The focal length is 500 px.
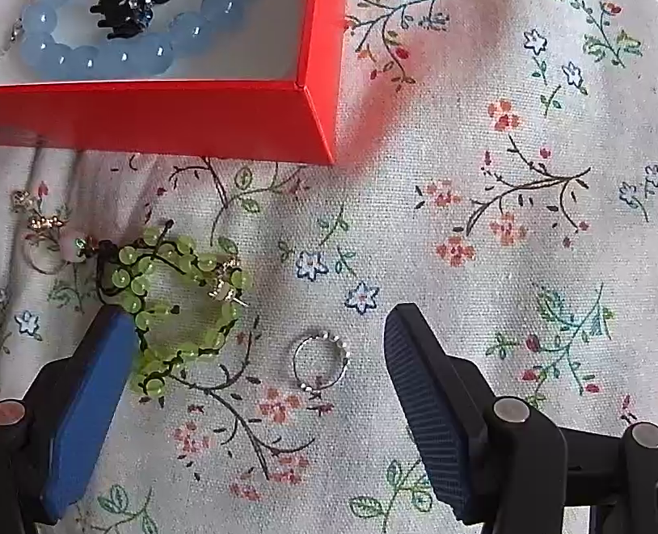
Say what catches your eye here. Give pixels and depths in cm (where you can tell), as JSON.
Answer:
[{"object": "green bead bracelet", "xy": [172, 303]}, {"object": "silver ring", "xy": [321, 359]}, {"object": "red box", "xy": [115, 119], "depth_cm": 12.5}]

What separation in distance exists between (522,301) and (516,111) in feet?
0.20

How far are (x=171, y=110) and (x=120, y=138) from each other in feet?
0.13

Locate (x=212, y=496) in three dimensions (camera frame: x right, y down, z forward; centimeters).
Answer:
(-3.3, 7.2, 13.9)

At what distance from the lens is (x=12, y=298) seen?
0.16 meters

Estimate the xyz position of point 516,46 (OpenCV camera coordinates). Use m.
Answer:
(0.067, -0.072, 0.149)

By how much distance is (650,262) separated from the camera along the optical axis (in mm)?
143

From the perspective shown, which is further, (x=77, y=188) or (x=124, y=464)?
(x=77, y=188)

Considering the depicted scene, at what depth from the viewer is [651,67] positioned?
0.487ft

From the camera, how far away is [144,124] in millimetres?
126

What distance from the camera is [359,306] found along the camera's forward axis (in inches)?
5.86

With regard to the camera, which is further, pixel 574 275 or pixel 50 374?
pixel 574 275

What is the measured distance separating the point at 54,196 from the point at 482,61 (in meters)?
0.16

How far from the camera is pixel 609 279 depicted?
14.3cm

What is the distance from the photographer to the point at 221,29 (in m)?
0.12

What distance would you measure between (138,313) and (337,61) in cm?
10.1

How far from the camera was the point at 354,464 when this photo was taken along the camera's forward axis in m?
0.14

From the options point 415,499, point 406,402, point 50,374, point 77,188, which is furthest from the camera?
point 77,188
